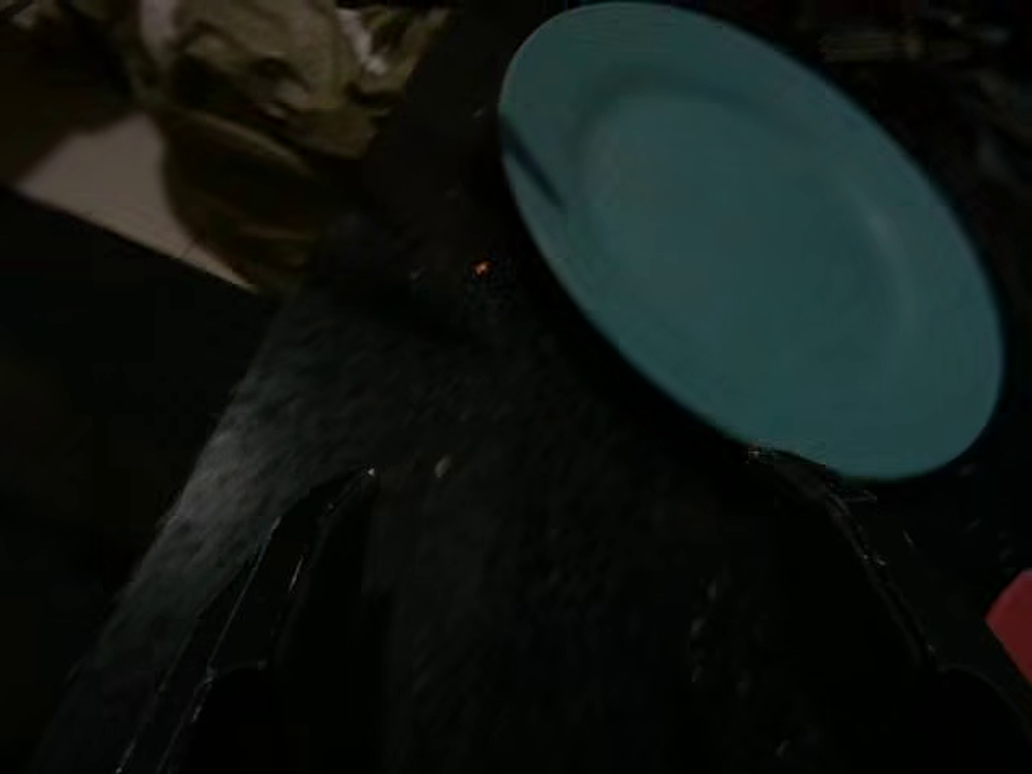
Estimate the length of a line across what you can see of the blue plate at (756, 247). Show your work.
Actual size ≈ 18.5 cm
Endpoints: (538, 29), (961, 452)
Apparent size = √((961 − 538)² + (452 − 29)²) = 598 px
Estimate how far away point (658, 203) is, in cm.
21.4
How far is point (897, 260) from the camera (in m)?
0.253
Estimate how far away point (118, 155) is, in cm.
89.9
